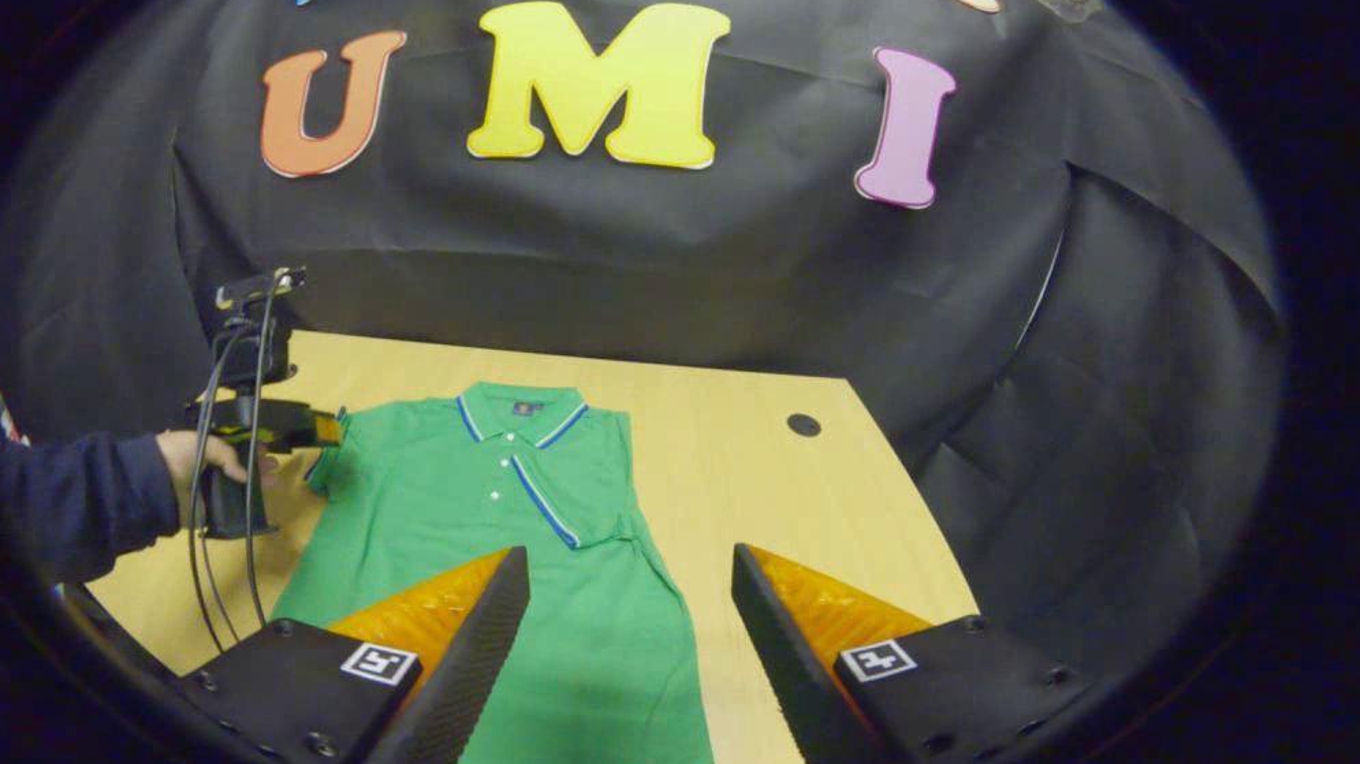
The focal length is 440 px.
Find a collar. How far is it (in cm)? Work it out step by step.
Pixel: (541, 427)
Endpoints: (461, 412), (577, 420)
Apparent size = sqrt((577 - 461)**2 + (420 - 412)**2) = 116 px
Real size ~ 16.1 cm
Distance from the camera = focal length * real size / apparent size = 440 * 16.1 / 116 = 61.1 cm
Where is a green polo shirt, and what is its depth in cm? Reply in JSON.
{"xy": [468, 474], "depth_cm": 47.9}
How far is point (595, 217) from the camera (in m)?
0.608
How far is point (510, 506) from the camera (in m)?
0.447
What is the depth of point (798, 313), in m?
0.685
